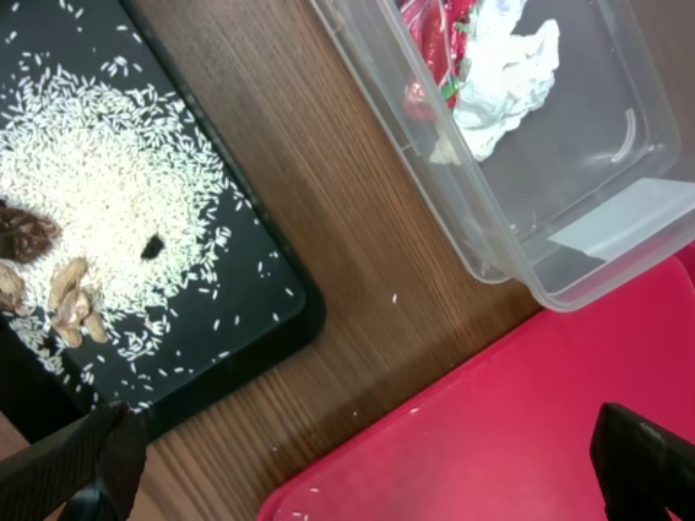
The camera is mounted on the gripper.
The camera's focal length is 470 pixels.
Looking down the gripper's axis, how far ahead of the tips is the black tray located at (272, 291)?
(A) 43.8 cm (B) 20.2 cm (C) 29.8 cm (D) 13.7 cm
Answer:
B
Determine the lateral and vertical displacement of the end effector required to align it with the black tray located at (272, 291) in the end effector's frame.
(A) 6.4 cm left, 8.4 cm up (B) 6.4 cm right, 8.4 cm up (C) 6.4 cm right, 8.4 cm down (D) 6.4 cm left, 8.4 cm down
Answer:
D
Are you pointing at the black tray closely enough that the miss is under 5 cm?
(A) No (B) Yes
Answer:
A
